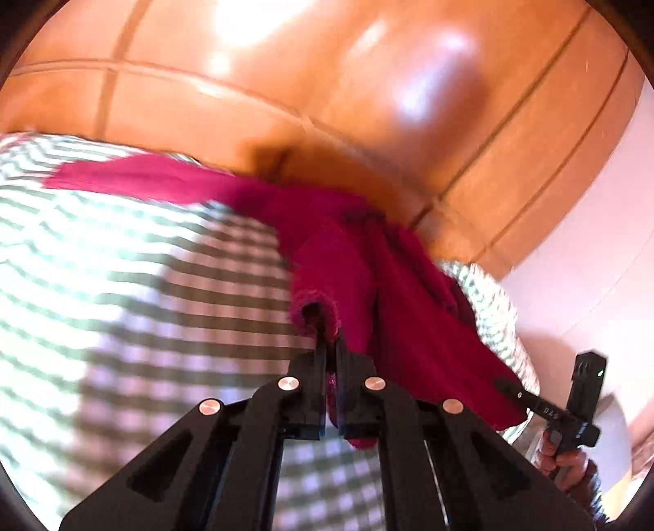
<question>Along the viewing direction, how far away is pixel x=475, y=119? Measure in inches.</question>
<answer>16.5</answer>
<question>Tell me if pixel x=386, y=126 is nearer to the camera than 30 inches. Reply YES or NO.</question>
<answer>YES</answer>
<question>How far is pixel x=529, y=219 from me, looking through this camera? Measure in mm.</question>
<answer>729</answer>
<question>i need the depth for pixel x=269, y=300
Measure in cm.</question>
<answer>29.6</answer>
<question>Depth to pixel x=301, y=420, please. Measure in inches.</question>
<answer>2.7</answer>
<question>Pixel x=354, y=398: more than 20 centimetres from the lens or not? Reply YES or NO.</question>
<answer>NO</answer>
